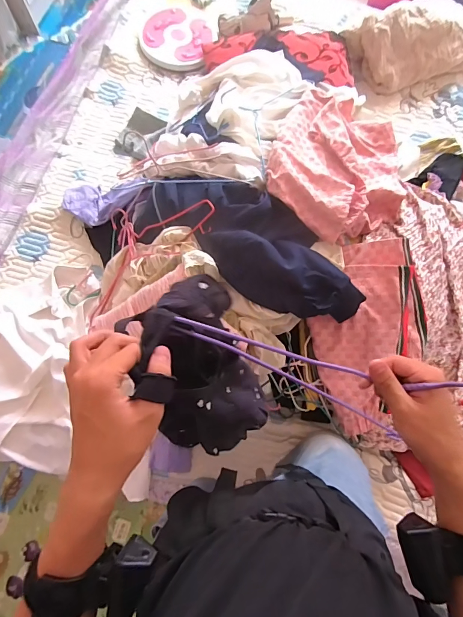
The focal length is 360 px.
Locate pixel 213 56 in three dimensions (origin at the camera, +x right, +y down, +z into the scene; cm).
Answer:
(-5.4, -78.8, 115.4)

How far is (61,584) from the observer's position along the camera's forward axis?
0.936 ft

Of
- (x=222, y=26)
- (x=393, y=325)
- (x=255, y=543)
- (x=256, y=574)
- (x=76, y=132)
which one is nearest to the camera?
(x=256, y=574)

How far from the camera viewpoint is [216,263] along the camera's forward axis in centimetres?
74.6

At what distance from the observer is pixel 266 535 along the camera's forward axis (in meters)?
0.342

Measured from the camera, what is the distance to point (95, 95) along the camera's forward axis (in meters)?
1.171

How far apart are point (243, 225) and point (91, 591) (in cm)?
60.9

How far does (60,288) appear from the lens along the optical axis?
95.7 centimetres

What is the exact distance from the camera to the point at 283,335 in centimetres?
82.3

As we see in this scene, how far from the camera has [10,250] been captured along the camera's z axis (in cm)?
99.8

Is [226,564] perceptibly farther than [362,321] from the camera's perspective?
No

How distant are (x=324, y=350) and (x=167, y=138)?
673 millimetres

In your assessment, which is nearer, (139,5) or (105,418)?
(105,418)

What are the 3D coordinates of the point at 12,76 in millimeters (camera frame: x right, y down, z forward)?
(-977, -1043, 1685)

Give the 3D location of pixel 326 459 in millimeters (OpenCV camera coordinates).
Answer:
(172, 272, 647)

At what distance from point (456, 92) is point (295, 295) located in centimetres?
108.9

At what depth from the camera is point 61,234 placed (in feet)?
3.371

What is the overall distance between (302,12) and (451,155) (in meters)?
0.757

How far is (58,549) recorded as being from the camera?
28.5 cm

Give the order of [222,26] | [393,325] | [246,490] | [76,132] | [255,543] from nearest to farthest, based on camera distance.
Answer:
1. [255,543]
2. [246,490]
3. [393,325]
4. [76,132]
5. [222,26]

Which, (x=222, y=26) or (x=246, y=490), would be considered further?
(x=222, y=26)

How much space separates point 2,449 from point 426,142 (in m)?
1.484

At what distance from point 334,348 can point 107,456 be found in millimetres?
615
